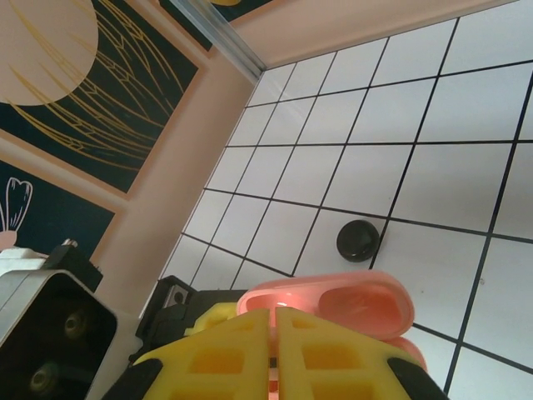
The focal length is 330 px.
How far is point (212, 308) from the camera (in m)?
0.14
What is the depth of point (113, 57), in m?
0.60
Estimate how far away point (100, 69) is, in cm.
58.7
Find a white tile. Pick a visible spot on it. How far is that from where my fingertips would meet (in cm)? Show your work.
Where the fingertips would meet: at (273, 324), depth ≈ 9.3 cm
White tile: at (452, 182), depth ≈ 34.2 cm
Forward = object depth − fingertip depth = 34.2 − 9.3 = 24.9 cm
Right of the fingertips ≈ 19.3 cm
Down from the fingertips ≈ -5.6 cm
Distance = √(forward² + right² + down²) = √(24.9² + 19.3² + (-5.6)²) = 32.0 cm
